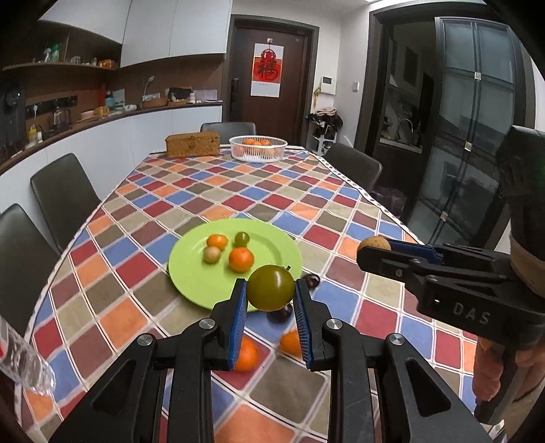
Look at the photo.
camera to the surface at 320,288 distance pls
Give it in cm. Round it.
31cm
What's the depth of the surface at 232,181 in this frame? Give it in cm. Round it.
63cm
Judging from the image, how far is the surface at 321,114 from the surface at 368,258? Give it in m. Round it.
2.19m
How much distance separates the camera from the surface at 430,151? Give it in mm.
1033mm
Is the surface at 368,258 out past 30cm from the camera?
no
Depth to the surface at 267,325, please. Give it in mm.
253mm
